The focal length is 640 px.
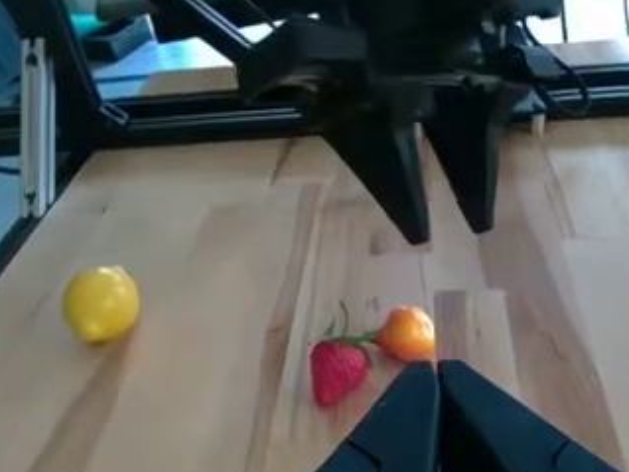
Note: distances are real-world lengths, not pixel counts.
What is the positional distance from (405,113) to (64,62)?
0.400 metres

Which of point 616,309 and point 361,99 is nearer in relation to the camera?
point 361,99

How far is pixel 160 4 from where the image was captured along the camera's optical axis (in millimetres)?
544

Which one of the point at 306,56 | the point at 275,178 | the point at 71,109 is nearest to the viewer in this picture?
the point at 306,56

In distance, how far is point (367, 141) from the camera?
0.305 m

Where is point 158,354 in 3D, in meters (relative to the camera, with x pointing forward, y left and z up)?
(0.396, 0.093, -0.072)

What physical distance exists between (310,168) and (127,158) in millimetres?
180

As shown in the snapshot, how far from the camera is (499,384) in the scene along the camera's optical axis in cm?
33.4

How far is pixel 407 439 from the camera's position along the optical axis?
0.072 m

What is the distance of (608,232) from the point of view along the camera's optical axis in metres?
0.423

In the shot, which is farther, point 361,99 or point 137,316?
point 137,316

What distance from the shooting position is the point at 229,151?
59.9cm

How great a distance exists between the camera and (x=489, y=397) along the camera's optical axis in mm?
85

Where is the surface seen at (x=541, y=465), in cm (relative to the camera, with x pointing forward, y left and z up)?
(6.4, -2.4, -2.4)

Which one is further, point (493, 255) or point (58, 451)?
point (493, 255)

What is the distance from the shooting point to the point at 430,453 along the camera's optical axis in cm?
6.9

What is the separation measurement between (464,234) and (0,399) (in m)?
0.310

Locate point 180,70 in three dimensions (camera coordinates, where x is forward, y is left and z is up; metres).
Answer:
(0.754, 0.149, 0.187)

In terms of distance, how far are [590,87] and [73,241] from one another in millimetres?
473

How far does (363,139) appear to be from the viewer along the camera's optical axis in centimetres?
30.6

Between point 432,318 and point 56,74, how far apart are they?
404mm

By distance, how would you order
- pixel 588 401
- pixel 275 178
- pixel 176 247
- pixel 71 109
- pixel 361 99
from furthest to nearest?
pixel 71 109 > pixel 275 178 > pixel 176 247 > pixel 588 401 > pixel 361 99

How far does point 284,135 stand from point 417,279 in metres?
0.243
